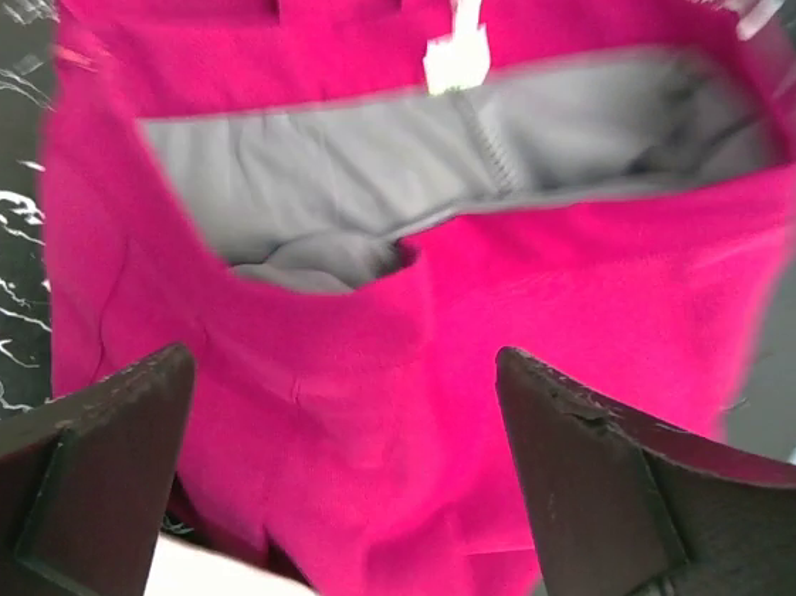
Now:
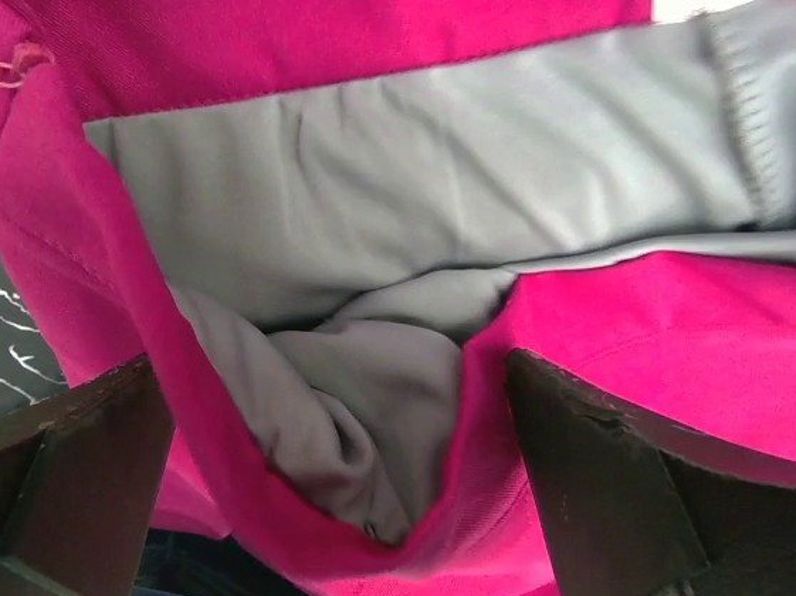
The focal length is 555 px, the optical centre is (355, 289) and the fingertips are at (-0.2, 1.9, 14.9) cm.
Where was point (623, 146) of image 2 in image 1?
[430, 153]
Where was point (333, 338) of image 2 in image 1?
[275, 270]
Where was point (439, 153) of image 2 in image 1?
[321, 153]
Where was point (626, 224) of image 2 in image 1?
[436, 200]
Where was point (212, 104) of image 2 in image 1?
[189, 116]
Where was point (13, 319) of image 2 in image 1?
[3, 306]
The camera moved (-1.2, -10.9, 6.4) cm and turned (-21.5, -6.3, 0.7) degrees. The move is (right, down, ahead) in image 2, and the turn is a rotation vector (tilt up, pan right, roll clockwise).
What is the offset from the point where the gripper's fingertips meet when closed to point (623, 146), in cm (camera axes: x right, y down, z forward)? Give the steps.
Match in image 1: (430, 153)
Lens distortion: small
Without the rotation = (430, 153) rotated by (21.5, 6.3, -0.7) degrees = (512, -112)
Disparity in y = -112 − 146 = -258 px
Pixels from centre = -112 − 289 = -401 px
Depth = (focal length × move down − pixels from centre × move ahead) ÷ disparity = (555 × (-10.9) − (-401) × 6.4) ÷ (-258) = (-6049.5 − (-2566.4)) ÷ (-258) = -3483.1 ÷ (-258) = 13.5 cm
Right of the camera = (x − centre x) × depth ÷ focal length = (623 − 355) × 13.5 ÷ 555 = 6.5 cm
Down from the camera = (y − centre y) × depth ÷ focal length = (146 − 289) × 13.5 ÷ 555 = -3.5 cm
Offset = (right, down, depth) − fingertips = (6.5, -3.5, 13.5) − (-0.2, 1.9, 14.9) = (6.7, -5.4, -1.4) cm
Between the fingers? no
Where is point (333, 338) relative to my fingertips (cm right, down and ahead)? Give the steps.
Match in image 1: (275, 270)
Lens distortion: small
Without the rotation = (275, 270) rotated by (21.5, 6.3, -0.7) degrees = (331, 50)
Disparity in y = 50 − 338 = -288 px
Pixels from centre = 50 − 289 = -239 px
Depth = (focal length × move down − pixels from centre × move ahead) ÷ disparity = (555 × (-10.9) − (-239) × 6.4) ÷ (-288) = (-6049.5 − (-1529.6)) ÷ (-288) = -4519.9 ÷ (-288) = 15.7 cm
Right of the camera = (x − centre x) × depth ÷ focal length = (333 − 355) × 15.7 ÷ 555 = -0.6 cm
Down from the camera = (y − centre y) × depth ÷ focal length = (338 − 289) × 15.7 ÷ 555 = 1.4 cm
Offset = (right, down, depth) − fingertips = (-0.6, 1.4, 15.7) − (-0.2, 1.9, 14.9) = (-0.4, -0.5, 0.8) cm
Between the fingers? maybe
